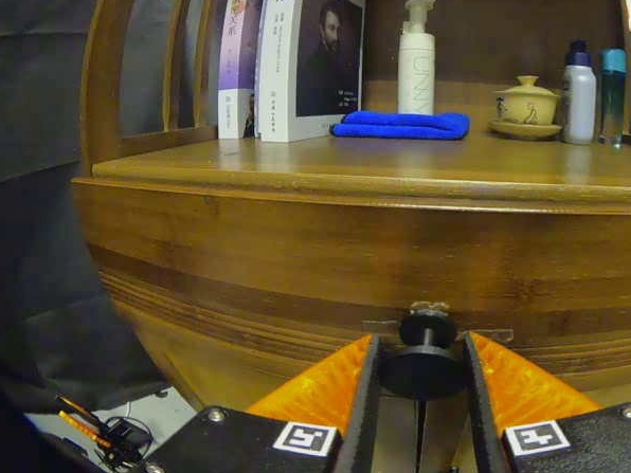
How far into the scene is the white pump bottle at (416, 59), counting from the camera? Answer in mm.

Somewhere near 334 millimeters.

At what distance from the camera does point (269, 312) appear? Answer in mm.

The camera is 213 millimeters from point (269, 312).

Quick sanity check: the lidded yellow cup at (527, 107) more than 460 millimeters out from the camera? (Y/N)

N

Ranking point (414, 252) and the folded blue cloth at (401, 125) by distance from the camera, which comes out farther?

The folded blue cloth at (401, 125) is the farther one.

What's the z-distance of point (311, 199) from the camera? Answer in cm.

About 16.1 centimeters from the camera.

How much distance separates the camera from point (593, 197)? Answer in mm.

It's about 114 millimeters away.

